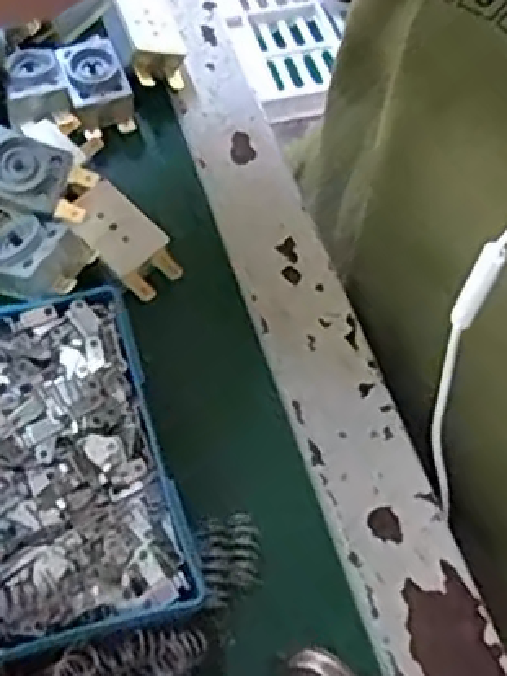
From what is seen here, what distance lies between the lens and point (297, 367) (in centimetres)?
35.4

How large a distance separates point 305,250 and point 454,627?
0.146 m

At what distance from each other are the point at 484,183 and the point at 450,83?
0.119 feet

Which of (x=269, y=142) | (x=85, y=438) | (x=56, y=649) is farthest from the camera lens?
(x=269, y=142)

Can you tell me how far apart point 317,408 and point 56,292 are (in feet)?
0.344

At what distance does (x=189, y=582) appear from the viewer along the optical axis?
29.6cm

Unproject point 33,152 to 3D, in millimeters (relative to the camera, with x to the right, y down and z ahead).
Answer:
(-83, -70, 333)

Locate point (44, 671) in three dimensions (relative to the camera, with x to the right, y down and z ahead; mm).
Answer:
(-62, 97, 277)

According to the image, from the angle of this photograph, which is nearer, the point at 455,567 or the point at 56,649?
the point at 56,649

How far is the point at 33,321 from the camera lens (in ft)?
1.065

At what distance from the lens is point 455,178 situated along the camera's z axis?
0.325m

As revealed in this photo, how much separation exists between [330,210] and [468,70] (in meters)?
0.154

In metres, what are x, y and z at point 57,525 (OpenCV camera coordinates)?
(-0.064, 0.060, 0.300)

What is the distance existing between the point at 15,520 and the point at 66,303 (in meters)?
0.077

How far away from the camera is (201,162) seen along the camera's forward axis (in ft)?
1.276

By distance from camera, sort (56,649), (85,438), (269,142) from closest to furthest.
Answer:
(56,649), (85,438), (269,142)

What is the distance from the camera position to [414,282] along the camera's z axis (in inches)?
14.05

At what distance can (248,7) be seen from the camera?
71.2 centimetres

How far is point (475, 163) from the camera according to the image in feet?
1.040

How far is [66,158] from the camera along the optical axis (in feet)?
1.110

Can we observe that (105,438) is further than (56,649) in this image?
Yes

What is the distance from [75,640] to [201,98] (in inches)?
9.20

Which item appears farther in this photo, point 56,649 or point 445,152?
point 445,152
